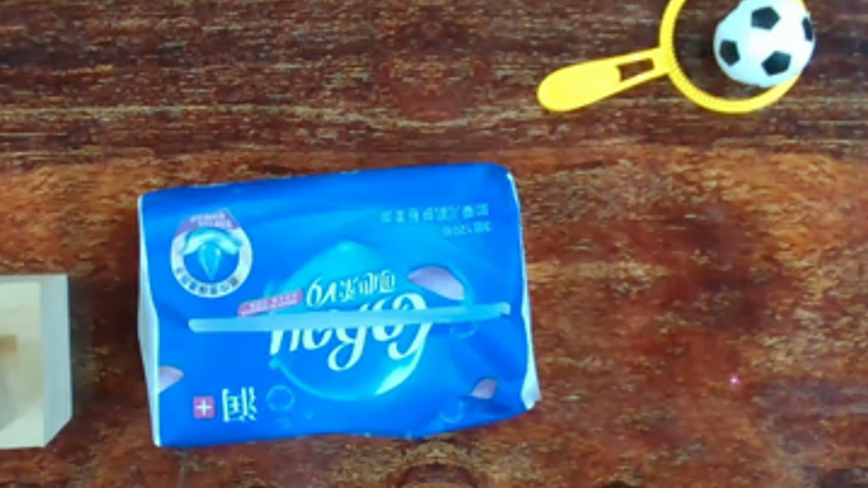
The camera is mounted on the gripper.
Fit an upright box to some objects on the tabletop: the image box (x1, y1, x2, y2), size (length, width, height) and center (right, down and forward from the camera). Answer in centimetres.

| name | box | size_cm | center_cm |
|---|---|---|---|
| blue tissue pack | [138, 164, 539, 447] | [14.2, 9.9, 5.5] | [-3.9, 2.4, 41.9] |

